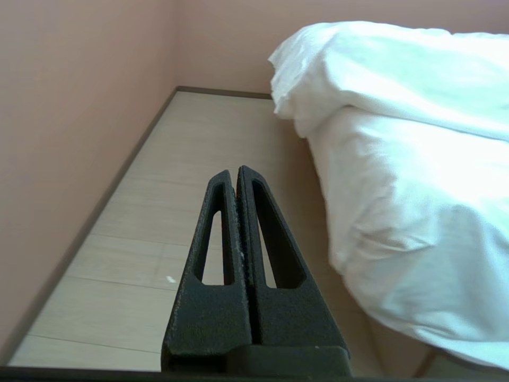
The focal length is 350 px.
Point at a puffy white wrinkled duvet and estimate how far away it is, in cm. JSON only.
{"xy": [428, 158], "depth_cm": 50.2}
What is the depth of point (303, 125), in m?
0.90
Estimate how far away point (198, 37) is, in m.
2.40
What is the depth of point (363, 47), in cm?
70.3
